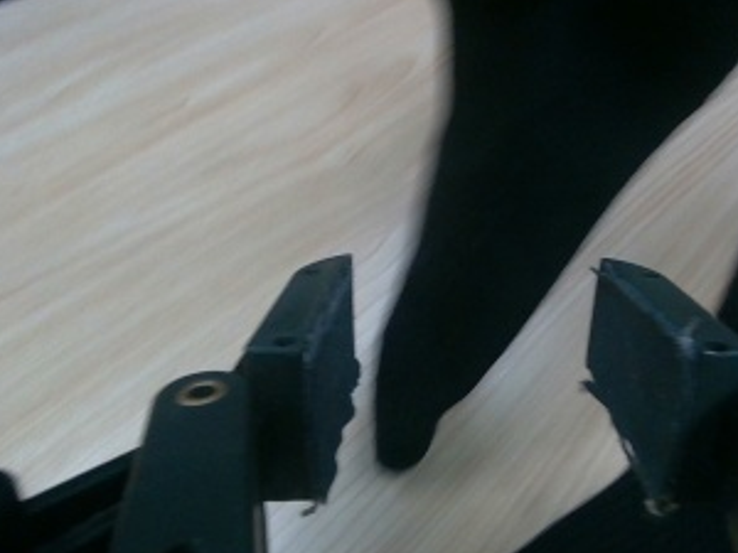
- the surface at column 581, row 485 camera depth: 16.6 centimetres
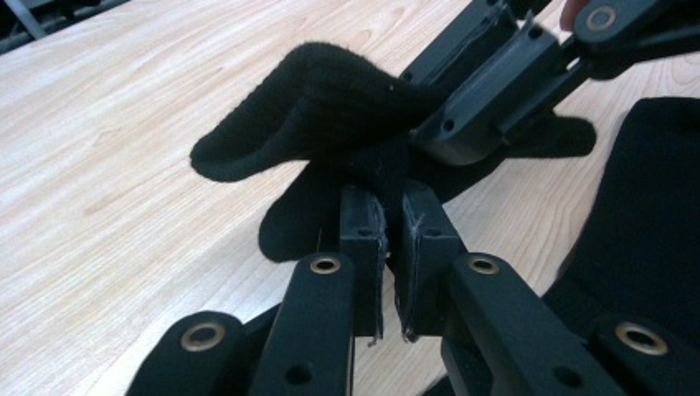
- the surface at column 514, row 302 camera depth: 6.2 centimetres
